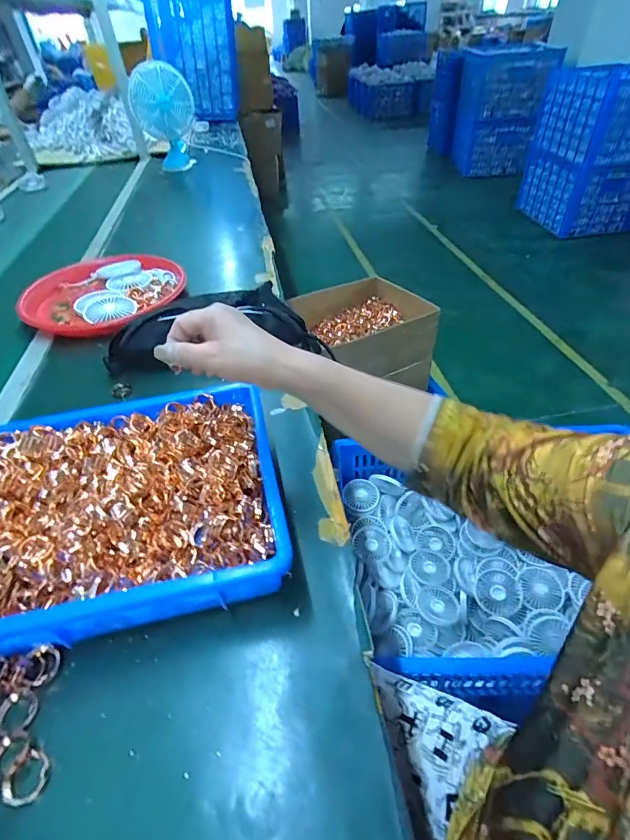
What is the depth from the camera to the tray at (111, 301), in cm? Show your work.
Opposite edges: (17, 314), (186, 277)
True span across the line of sight ≈ 32.4 cm
Apparent span = √((186 − 17)² + (314 − 277)²) = 173 px
Focal length ≈ 410 px
Distance = focal length × true span / apparent span = 410 × 32.4 / 173 = 76.8 cm
